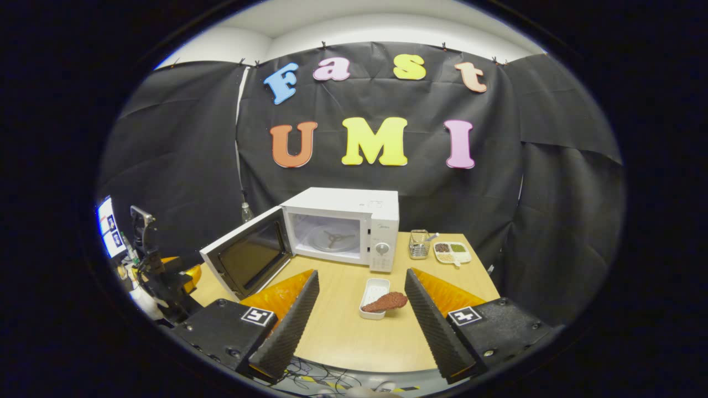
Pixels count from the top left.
Of the pair the open door at column 249, row 260 and the metal cup at column 419, row 245, the one farther out is the metal cup.
Of the pair the condiment tray at column 453, row 252 and the food at column 390, row 301, the one farther out is the condiment tray.
Of the pair pixel column 331, row 79 and pixel column 258, row 162, the one farther out is pixel column 258, row 162.
Of the pair pixel column 343, row 233 and pixel column 334, row 179, the one farther out is pixel column 334, row 179.
The z-distance from the camera to pixel column 303, row 142 is 97 cm.
Pixel column 240, row 166 sits 104 cm from the camera.
The camera sees pixel column 249, row 183 at a depth of 109 cm.
